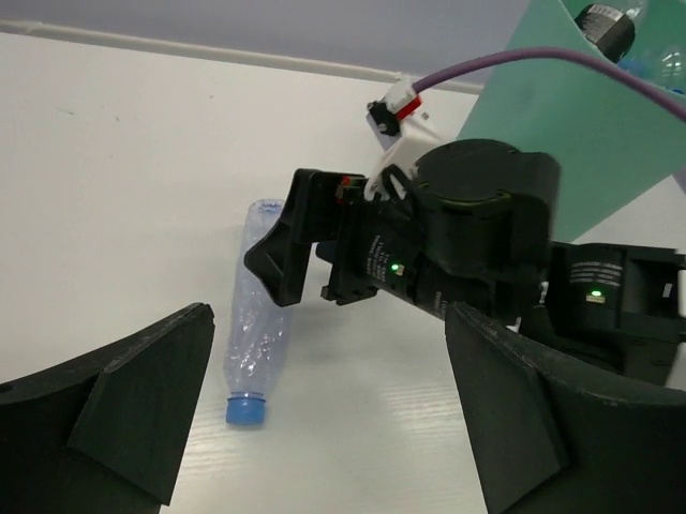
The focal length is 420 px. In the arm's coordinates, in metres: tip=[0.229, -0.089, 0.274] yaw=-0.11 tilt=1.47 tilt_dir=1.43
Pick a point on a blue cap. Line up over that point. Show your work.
Blue cap: at (243, 411)
Spot straight below the gripper: (267, 442)
Error right in the picture ≈ -0.023 m
Error up in the picture ≈ 0.019 m
Picture right, in the arm's axes = (cos(yaw), sin(yaw)) = (cos(-0.11), sin(-0.11)) = (0.994, -0.110)
Picture up, in the arm's axes = (-sin(yaw), cos(yaw)) = (0.110, 0.994)
Move = error right × picture right + error up × picture up = -0.023 × (0.994, -0.110) + 0.019 × (0.110, 0.994) = (-0.021, 0.021) m
New position = tip + move = (0.229, -0.089) + (-0.021, 0.021) = (0.208, -0.068) m
Distance to move = √((-0.021)² + 0.021²) = 0.030 m
Lined up before the move (within 0.02 m)? 0.030 ≥ 0.02, so no
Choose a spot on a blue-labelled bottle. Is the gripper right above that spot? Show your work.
Blue-labelled bottle: at (261, 323)
Spot straight below the gripper: (267, 442)
Error right in the picture ≈ -0.017 m
Error up in the picture ≈ 0.099 m
Picture right, in the arm's axes = (cos(yaw), sin(yaw)) = (cos(-0.11), sin(-0.11)) = (0.994, -0.110)
Picture up, in the arm's axes = (-sin(yaw), cos(yaw)) = (0.110, 0.994)
Move = error right × picture right + error up × picture up = -0.017 × (0.994, -0.110) + 0.099 × (0.110, 0.994) = (-0.006, 0.100) m
New position = tip + move = (0.229, -0.089) + (-0.006, 0.100) = (0.223, 0.011) m
Distance to move = √((-0.006)² + 0.100²) = 0.100 m
Lined up (within 0.02 m)? 0.100 ≥ 0.02, so no
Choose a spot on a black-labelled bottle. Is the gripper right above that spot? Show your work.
Black-labelled bottle: at (608, 24)
Spot straight below the gripper: (267, 442)
Error right in the picture ≈ 0.264 m
Error up in the picture ≈ 0.331 m
Picture right, in the arm's axes = (cos(yaw), sin(yaw)) = (cos(-0.11), sin(-0.11)) = (0.994, -0.110)
Picture up, in the arm's axes = (-sin(yaw), cos(yaw)) = (0.110, 0.994)
Move = error right × picture right + error up × picture up = 0.264 × (0.994, -0.110) + 0.331 × (0.110, 0.994) = (0.299, 0.300) m
New position = tip + move = (0.229, -0.089) + (0.299, 0.300) = (0.528, 0.211) m
Distance to move = √(0.299² + 0.300²) = 0.424 m
Lined up (within 0.02 m)? 0.424 ≥ 0.02, so no
